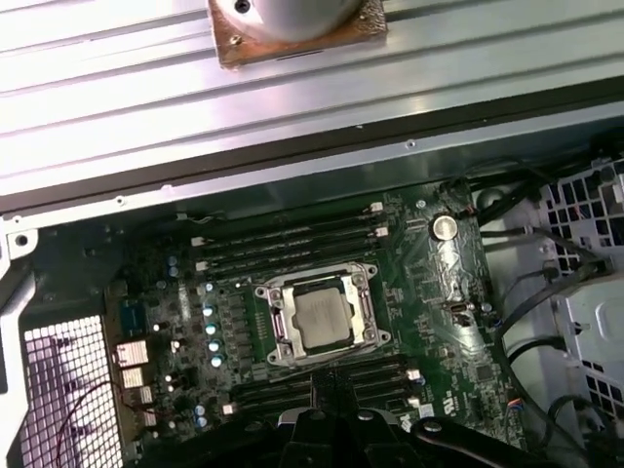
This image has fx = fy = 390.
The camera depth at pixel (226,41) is 350 millimetres.
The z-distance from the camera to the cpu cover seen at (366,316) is 316 millimetres.
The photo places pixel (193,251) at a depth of 314 millimetres.
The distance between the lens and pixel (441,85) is 353 millimetres.
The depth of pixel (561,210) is 311 millimetres.
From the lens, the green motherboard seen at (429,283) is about 322 millimetres away.
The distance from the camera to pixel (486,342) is 318 millimetres.
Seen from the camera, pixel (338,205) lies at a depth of 326 millimetres.
